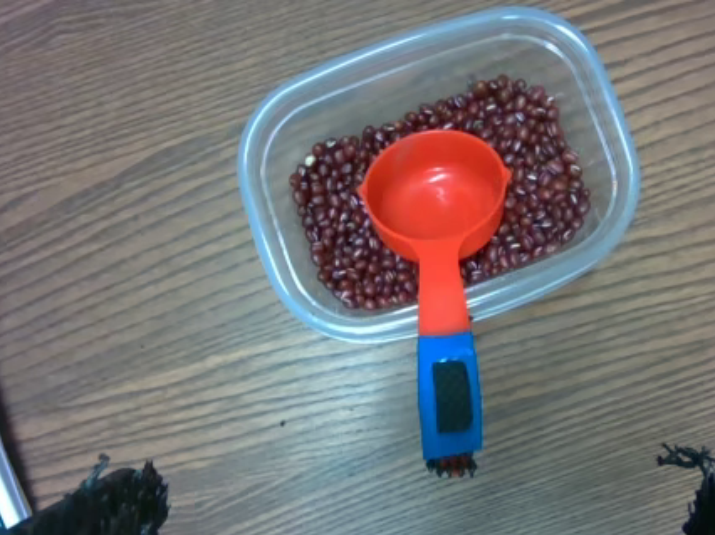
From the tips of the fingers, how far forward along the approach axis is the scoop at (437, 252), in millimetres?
141 mm

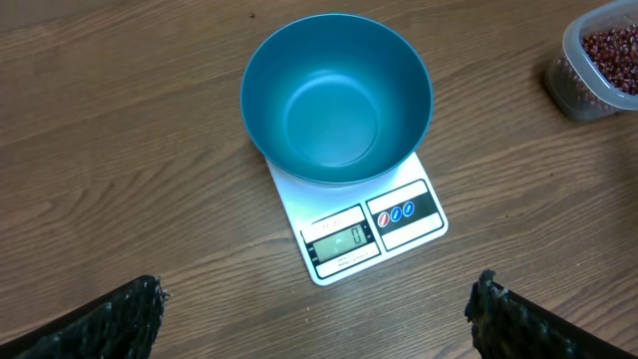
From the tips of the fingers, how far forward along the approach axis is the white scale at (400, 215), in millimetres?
214 mm

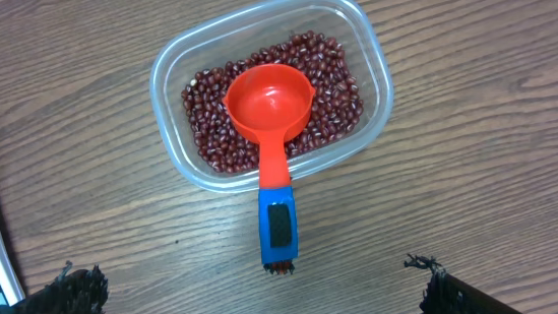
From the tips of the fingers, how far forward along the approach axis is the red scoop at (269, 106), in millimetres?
187 mm

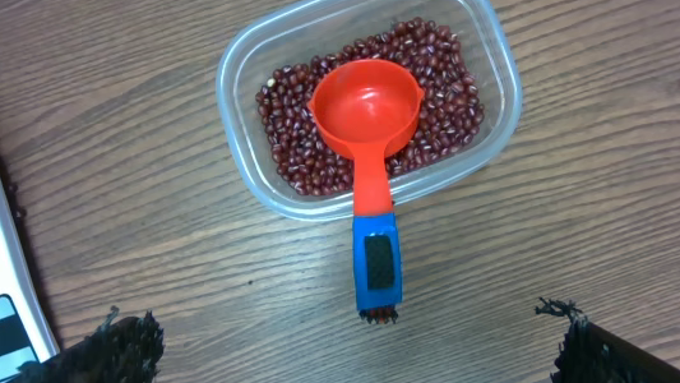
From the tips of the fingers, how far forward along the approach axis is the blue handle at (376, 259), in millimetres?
95 mm

